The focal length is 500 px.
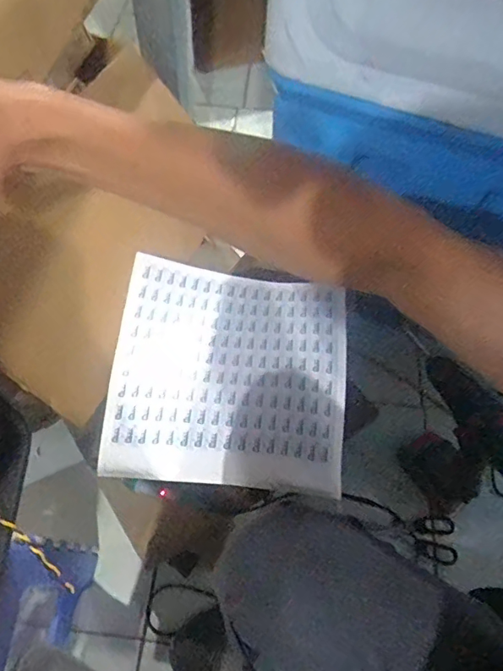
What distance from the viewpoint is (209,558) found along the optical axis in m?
0.655

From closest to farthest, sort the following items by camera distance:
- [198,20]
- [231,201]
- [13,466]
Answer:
[231,201]
[13,466]
[198,20]

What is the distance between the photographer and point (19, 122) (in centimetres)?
23.5

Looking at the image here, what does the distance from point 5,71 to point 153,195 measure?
320 mm

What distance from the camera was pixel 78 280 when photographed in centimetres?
56.3

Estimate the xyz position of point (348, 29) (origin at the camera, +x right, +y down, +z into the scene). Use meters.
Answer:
(0.084, -0.264, 0.466)

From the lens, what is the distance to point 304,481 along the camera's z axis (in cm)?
50.9

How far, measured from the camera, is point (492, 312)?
0.310 metres

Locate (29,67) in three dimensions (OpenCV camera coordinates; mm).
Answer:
(-220, -263, 511)

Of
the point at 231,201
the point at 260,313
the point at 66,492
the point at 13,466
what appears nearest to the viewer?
the point at 231,201

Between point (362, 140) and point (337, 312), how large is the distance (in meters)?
0.189

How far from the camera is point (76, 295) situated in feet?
1.842

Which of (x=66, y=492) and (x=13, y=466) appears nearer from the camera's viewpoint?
(x=13, y=466)

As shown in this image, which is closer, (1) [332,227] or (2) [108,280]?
(1) [332,227]

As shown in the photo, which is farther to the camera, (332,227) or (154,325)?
(154,325)

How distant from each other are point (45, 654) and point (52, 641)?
3.6 centimetres

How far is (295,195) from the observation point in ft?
0.982

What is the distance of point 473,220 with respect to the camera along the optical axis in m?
0.601

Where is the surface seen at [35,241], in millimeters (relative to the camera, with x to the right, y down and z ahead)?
(-228, -98, 530)

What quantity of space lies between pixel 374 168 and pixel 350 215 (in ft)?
1.047

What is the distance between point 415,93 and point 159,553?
2.069ft

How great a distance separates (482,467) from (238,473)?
0.466m

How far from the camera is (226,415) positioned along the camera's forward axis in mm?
529
